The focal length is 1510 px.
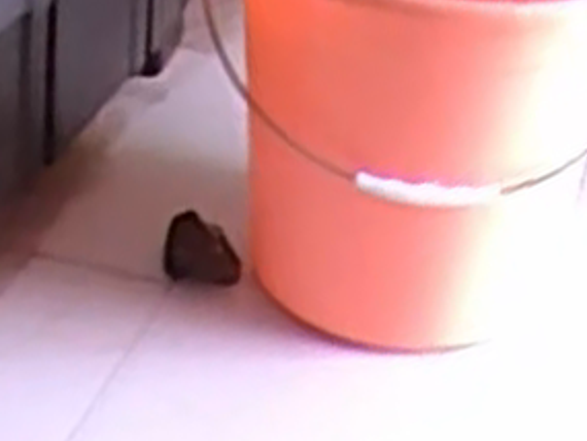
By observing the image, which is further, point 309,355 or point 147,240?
point 147,240

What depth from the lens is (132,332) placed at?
1.177 meters

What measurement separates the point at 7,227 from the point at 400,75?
42.4 cm

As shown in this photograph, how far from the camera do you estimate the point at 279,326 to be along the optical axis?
1.202 metres

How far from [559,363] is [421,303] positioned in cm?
11.8

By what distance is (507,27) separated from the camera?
0.980 m

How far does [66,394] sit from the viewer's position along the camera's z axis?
43.22 inches

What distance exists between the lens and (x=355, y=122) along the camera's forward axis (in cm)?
102.3

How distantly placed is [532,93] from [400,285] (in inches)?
7.94

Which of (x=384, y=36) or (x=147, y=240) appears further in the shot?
(x=147, y=240)

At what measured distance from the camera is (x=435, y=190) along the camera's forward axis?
1.082 metres

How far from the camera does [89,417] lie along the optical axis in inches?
42.40

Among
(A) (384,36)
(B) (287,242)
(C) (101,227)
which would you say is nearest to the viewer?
(A) (384,36)

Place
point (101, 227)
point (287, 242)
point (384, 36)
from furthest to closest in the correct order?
point (101, 227) → point (287, 242) → point (384, 36)

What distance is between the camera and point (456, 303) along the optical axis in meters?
1.172

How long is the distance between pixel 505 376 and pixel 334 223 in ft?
0.582

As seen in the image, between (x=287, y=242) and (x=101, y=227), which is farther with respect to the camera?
(x=101, y=227)

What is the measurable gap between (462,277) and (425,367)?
0.075 m

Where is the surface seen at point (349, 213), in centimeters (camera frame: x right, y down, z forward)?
(4.1, -0.5, 110.2)

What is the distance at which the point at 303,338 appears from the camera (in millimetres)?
1194

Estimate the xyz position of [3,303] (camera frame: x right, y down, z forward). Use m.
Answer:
(-0.229, 0.067, 1.221)

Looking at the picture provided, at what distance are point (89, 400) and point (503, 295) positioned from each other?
0.325 m

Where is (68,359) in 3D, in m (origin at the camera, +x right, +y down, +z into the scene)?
(-0.167, 0.104, 1.144)
